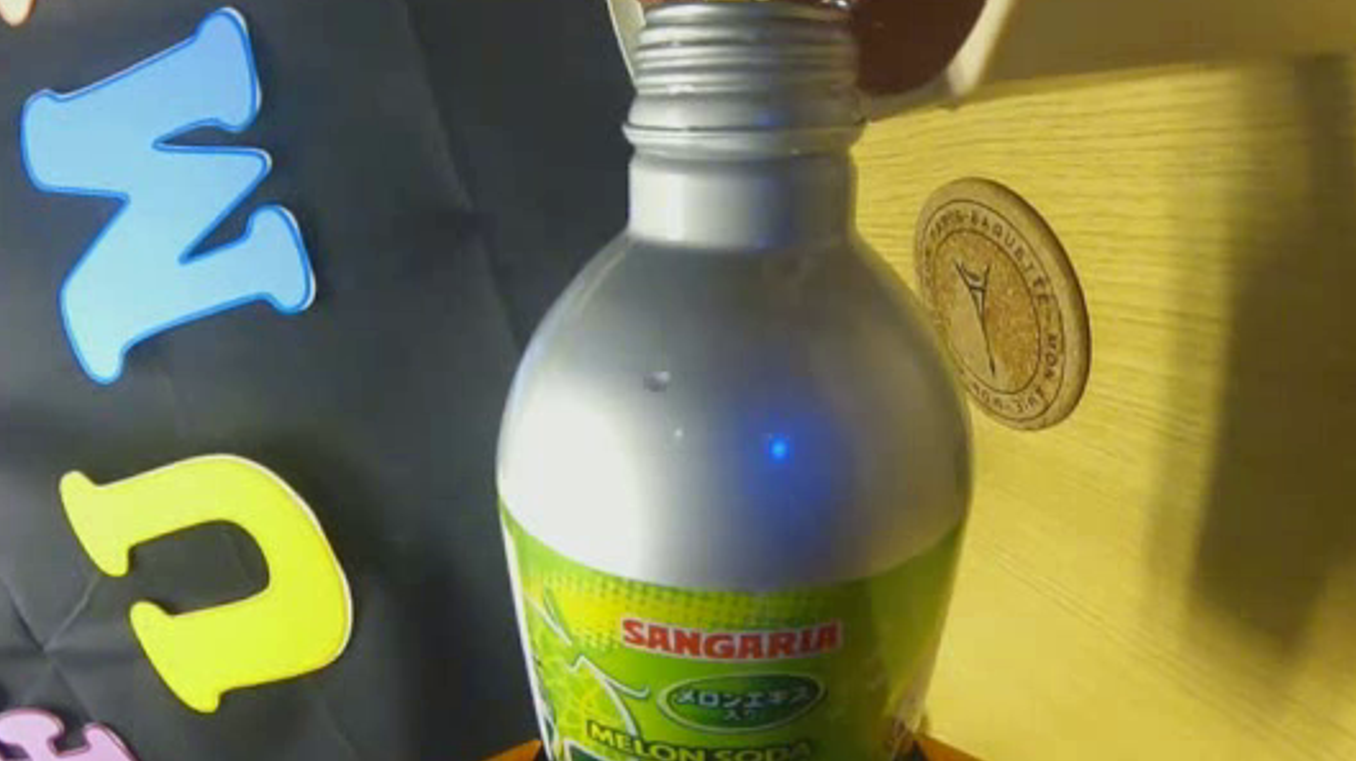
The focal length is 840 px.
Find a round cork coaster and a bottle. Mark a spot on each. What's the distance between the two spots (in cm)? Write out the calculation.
Round cork coaster: pixel (998, 280), depth ≈ 27.2 cm
Bottle: pixel (736, 426), depth ≈ 8.5 cm
Difference in the image plane ≈ 10.6 cm
Depth difference = 27.2 - 8.5 = 18.7 cm
Straight-line distance = sqrt(difference in the image plane^2 + depth difference^2) = sqrt(10.6^2 + 18.7^2) = 21.5 cm
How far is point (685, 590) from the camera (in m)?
0.087
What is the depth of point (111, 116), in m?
0.620
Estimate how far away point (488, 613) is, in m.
0.805
